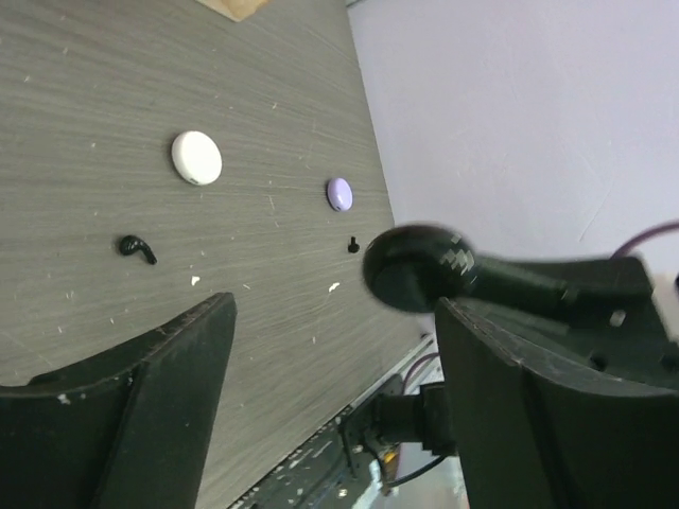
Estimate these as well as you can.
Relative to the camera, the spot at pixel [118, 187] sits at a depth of 0.316 meters.
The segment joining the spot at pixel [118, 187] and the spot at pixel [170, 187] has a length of 0.049 meters.
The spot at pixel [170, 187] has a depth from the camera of 0.360 meters.
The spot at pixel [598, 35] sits 0.672 meters from the camera.
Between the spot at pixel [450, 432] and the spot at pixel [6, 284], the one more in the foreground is the spot at pixel [6, 284].
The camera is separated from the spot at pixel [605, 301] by 0.209 meters.
